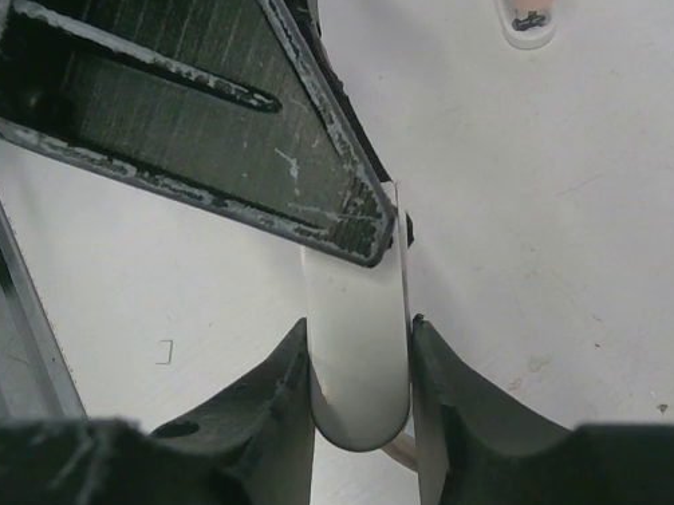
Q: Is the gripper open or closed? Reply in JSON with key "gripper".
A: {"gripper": "closed"}
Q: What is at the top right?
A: It is a small, pale, rounded dish with a few dark bits in it.
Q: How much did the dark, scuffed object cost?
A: I can't tell its price from the photo.
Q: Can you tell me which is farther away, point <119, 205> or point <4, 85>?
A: My answer is point <119, 205>.
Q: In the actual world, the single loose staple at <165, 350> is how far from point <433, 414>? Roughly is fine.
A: Just about 224 millimetres.
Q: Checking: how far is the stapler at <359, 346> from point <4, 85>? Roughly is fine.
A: roughly 85 millimetres
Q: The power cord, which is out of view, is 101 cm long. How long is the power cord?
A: The power cord is 101 cm long.
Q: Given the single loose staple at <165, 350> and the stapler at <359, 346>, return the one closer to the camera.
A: That would be the stapler.
